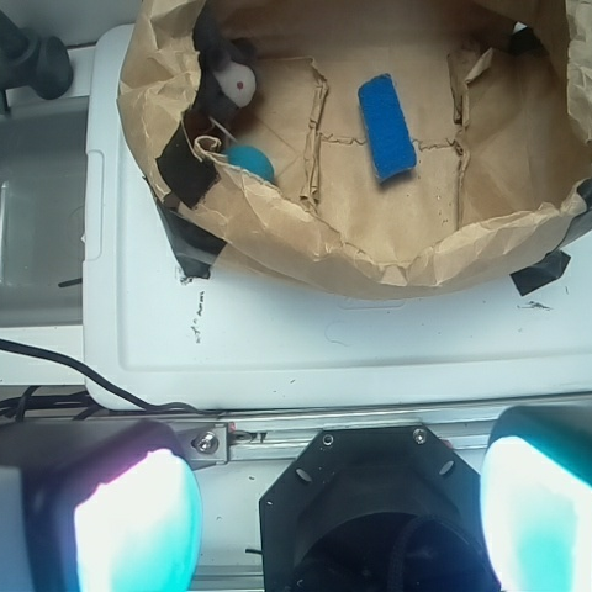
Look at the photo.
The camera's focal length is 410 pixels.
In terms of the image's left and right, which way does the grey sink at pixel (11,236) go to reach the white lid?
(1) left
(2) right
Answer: 2
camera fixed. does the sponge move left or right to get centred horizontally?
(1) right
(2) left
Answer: 2
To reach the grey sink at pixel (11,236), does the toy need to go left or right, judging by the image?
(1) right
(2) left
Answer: 2
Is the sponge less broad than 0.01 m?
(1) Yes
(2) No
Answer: 2
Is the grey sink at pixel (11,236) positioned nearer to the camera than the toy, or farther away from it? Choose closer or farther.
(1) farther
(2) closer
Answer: 1
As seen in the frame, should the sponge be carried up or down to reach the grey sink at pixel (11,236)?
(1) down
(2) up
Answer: 1
